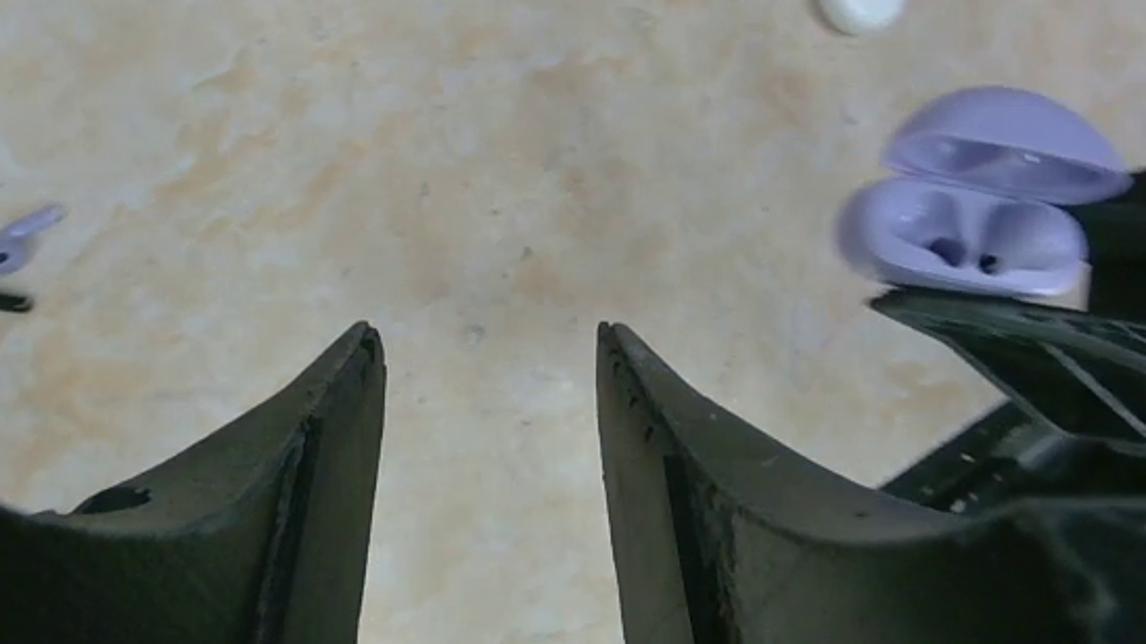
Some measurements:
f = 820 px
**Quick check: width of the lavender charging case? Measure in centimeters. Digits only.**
5

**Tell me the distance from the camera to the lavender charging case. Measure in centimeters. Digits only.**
17

